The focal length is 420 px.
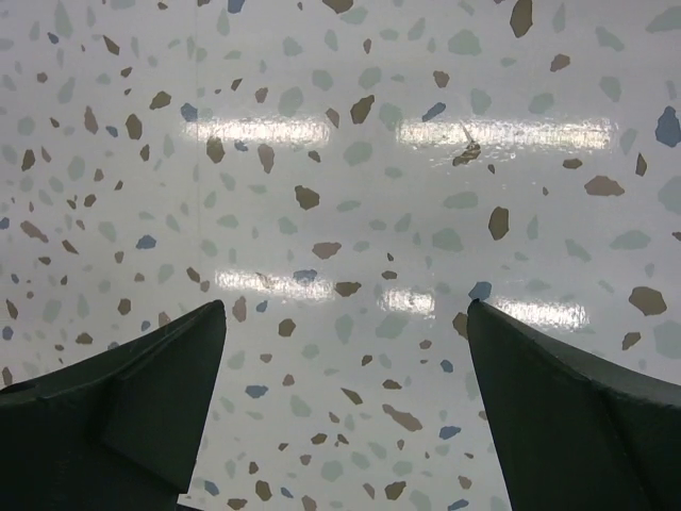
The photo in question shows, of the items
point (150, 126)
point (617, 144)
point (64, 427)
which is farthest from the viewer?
point (150, 126)

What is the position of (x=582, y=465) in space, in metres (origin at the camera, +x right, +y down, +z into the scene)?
(0.043, 0.038, 0.077)

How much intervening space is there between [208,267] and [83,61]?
0.185m

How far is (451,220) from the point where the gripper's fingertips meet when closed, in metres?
0.144

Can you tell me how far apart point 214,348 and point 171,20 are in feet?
0.874

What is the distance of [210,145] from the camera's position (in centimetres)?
30.2

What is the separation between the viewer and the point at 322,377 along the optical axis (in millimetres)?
312

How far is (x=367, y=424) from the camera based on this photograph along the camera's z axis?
30.9 cm

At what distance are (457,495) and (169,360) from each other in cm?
27.4

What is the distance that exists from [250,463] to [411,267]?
212mm

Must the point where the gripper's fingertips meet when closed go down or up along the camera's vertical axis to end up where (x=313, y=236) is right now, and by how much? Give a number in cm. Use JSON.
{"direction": "up", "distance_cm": 3.6}

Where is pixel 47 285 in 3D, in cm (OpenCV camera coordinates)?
(-26.6, 2.1, 36.4)

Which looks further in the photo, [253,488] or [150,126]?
[253,488]

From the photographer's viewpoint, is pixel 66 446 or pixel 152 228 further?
pixel 152 228

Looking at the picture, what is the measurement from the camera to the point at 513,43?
0.243m

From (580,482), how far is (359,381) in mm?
235

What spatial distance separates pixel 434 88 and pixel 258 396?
25.7 centimetres

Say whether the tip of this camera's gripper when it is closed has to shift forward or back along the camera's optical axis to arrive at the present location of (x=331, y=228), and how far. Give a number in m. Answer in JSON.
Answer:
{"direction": "forward", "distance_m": 0.141}

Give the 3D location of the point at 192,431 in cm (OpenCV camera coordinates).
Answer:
(-4.4, 4.8, 11.8)

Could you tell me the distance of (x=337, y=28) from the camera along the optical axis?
26.6cm

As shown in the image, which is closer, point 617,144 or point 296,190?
point 617,144

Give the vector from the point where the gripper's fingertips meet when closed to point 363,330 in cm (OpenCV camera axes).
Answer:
(1.2, 3.0, 14.8)

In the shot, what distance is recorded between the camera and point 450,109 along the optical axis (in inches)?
10.15

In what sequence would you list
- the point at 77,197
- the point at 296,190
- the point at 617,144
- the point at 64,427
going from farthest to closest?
1. the point at 77,197
2. the point at 296,190
3. the point at 617,144
4. the point at 64,427

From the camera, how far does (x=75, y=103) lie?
325 millimetres

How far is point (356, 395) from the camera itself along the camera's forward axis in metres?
0.307

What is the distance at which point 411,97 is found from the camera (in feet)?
0.860
